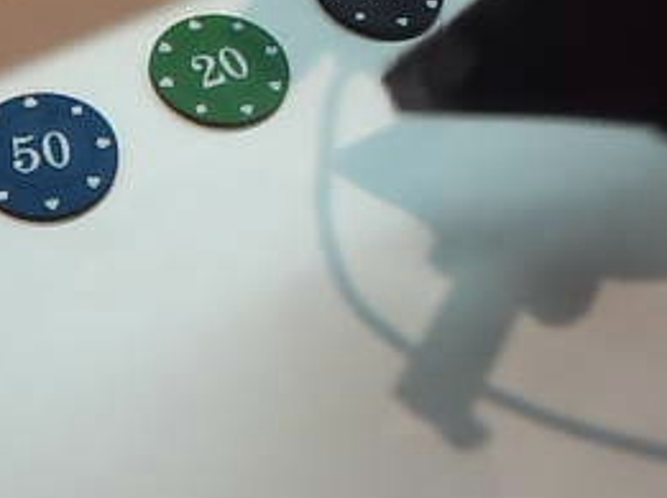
Input: If the green chip at pixel column 221, row 75 is pushed straight away from the blue chip at pixel column 39, row 154, which way does the green chip at pixel column 221, row 75 slide in the image, left or right?
A) left B) right
Output: B)
Input: From the camera's spot, on which side of the green chip at pixel column 221, row 75 should I tell someone to look for the blue chip at pixel column 39, row 154, right or left?
A) left B) right
Output: A)
Input: If the items were listed from top to bottom as they appear in the image, would the green chip at pixel column 221, row 75 come before the blue chip at pixel column 39, row 154?
A) yes B) no
Output: A)
